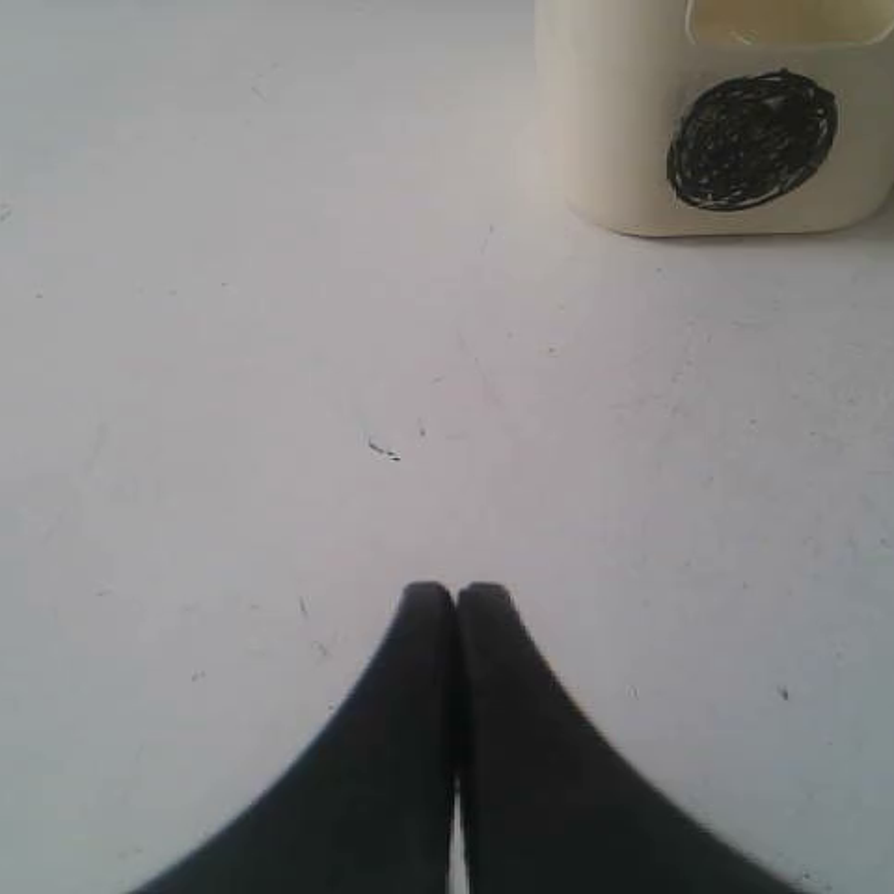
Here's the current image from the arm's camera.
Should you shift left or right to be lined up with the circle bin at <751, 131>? Right.
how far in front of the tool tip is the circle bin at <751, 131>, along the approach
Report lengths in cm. 29.1 centimeters.
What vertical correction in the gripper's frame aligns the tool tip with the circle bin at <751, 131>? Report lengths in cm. Up by 4.4 centimeters.
